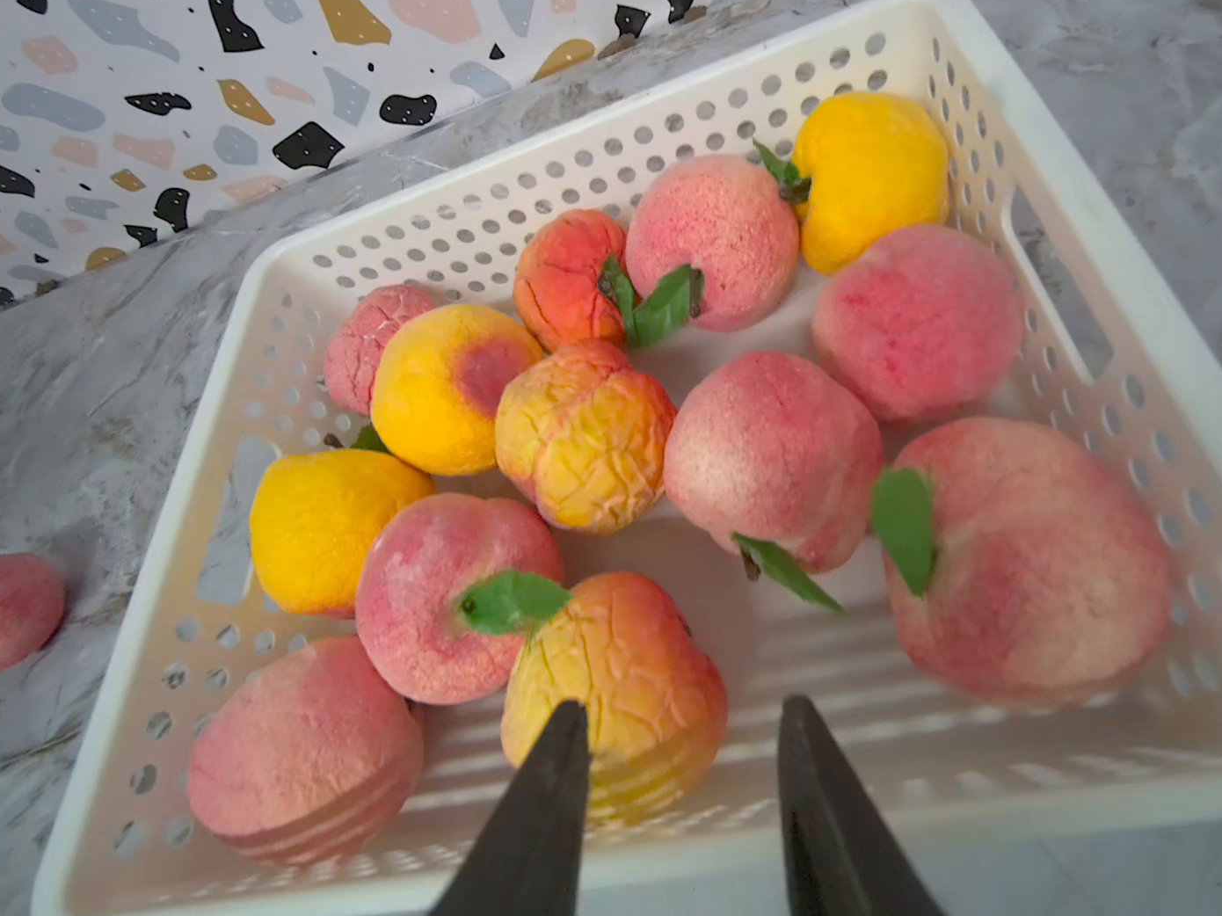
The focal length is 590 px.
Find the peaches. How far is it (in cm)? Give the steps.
Location: (771, 453)
Edges: (754, 538), (799, 356)
Span in pixels = √((799 − 754)² + (538 − 356)²) = 187 px
True span ≈ 5.7 cm
Distance from the camera = focal length × true span ÷ span in pixels = 590 × 5.7 ÷ 187 = 18.0 cm
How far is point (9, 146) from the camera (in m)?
0.483
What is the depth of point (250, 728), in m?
0.190
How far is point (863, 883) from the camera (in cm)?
6.1
